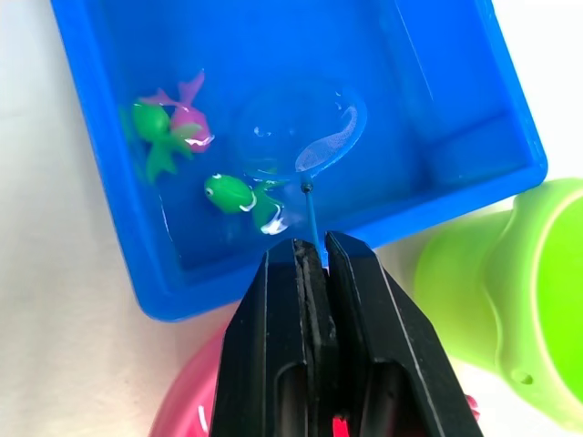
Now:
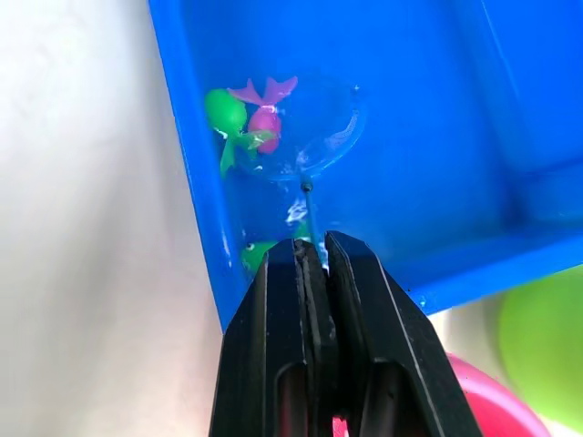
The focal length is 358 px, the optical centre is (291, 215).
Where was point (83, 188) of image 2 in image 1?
[0, 154]
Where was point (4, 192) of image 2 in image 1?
out of view
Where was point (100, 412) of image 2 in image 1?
[31, 384]
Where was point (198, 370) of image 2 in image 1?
[135, 334]
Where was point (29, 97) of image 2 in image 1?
out of view
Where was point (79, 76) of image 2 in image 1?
out of view
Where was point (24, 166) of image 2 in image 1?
out of view
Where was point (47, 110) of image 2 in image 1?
out of view
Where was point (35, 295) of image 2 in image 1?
out of view
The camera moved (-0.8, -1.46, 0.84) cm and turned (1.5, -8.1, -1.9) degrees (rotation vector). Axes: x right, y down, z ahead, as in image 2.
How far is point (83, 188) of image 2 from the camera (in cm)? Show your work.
Match in image 1: (0, 154)
Lens distortion: small
Corrected for the turn = (0, 154) rotated by (-1.5, 8.1, 1.9) degrees = (79, 161)
Parallax in y = 161 - 188 = -27 px
Pixels from centre = 161 - 215 = -54 px
Depth = (focal length · move down - pixels from centre · move ahead) / parallax = (358 · (-1.46) - (-54) · 0.84) / (-27) = (-522.68 - (-45.36)) / (-27) = -477.32 / (-27) = 17.7 cm
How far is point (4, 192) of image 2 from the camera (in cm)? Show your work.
Match in image 1: out of view, so can't triangulate
Depth ≈ 16.9 cm
